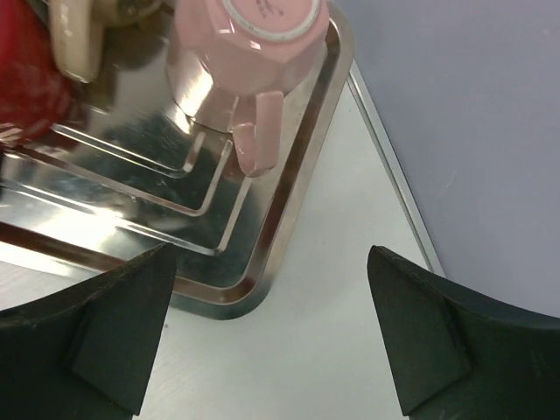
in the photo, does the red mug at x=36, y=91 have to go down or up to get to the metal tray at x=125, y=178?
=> Down
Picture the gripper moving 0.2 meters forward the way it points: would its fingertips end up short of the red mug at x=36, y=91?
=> Nope
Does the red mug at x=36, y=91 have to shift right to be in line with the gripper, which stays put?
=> Yep
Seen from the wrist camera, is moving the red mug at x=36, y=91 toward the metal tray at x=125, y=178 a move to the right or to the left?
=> Right
